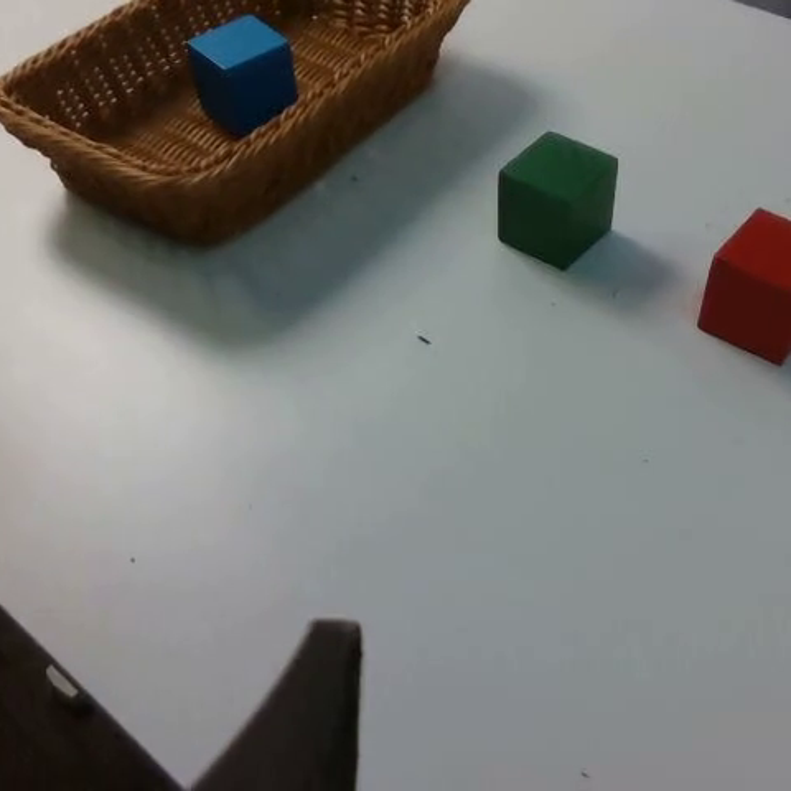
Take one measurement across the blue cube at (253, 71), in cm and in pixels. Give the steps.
Real size ≈ 7.1 cm
Edges: (197, 96), (291, 55)
Size in the image = √((291 - 197)² + (96 - 55)²) = 103 px
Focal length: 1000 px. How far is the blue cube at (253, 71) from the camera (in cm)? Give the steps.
Distance from the camera = focal length · real size / size in the image = 1000 · 7.1 / 103 = 68.9 cm
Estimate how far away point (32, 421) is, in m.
0.543
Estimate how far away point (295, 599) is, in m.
0.462
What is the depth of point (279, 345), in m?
0.571
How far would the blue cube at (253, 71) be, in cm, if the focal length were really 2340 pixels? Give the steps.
Distance from the camera = focal length · real size / size in the image = 2340 · 7.1 / 103 = 161.3 cm
